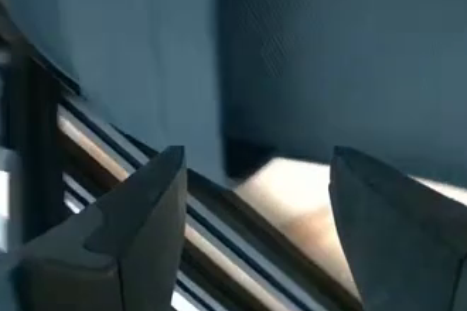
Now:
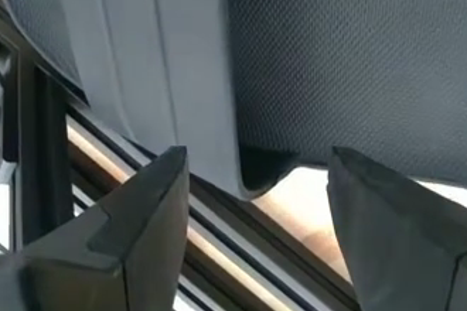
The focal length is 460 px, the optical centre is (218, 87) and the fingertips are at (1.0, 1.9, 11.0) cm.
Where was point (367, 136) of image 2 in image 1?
[344, 133]
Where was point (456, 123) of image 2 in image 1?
[423, 124]
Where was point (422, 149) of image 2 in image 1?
[394, 146]
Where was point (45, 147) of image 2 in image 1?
[39, 137]
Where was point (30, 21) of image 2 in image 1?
[28, 18]
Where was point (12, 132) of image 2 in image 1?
[8, 121]
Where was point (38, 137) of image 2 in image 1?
[31, 127]
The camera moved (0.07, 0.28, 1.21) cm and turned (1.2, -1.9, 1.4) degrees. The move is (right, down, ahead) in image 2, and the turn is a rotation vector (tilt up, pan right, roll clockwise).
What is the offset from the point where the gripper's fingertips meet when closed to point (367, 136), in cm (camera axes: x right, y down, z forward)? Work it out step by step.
Same point in image 1: (344, 133)
Lens distortion: small
Corrected for the turn = (344, 133) rotated by (-1.2, 1.9, -1.4) degrees = (362, 140)
Parallax in x = 362 - 367 = -5 px, too small to triangulate
Estimated depth ≈ 15.2 cm
Right of the camera = (x - centre x) * depth / focal length = (367 - 218) * 15.2 / 460 = 4.9 cm
Down from the camera = (y - centre y) * depth / focal length = (136 - 87) * 15.2 / 460 = 1.6 cm
From the fingertips = (right, down, depth) - fingertips = (4.9, 1.6, 15.2) - (1.0, 1.9, 11.0) = (3.9, -0.3, 4.2) cm
If I closed now, would that point be between the fingertips? no
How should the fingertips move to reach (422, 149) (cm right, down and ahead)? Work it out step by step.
Same point in image 1: (394, 146)
Lens distortion: small
Corrected for the turn = (394, 146) rotated by (-1.2, 1.9, -1.4) degrees = (414, 152)
Parallax in x = 414 - 422 = -8 px, too small to triangulate
Estimated depth ≈ 14.5 cm
Right of the camera = (x - centre x) * depth / focal length = (422 - 218) * 14.5 / 460 = 6.4 cm
Down from the camera = (y - centre y) * depth / focal length = (149 - 87) * 14.5 / 460 = 2.0 cm
From the fingertips = (right, down, depth) - fingertips = (6.4, 2.0, 14.5) - (1.0, 1.9, 11.0) = (5.4, 0.1, 3.5) cm
If I closed now, would that point be between the fingertips? no
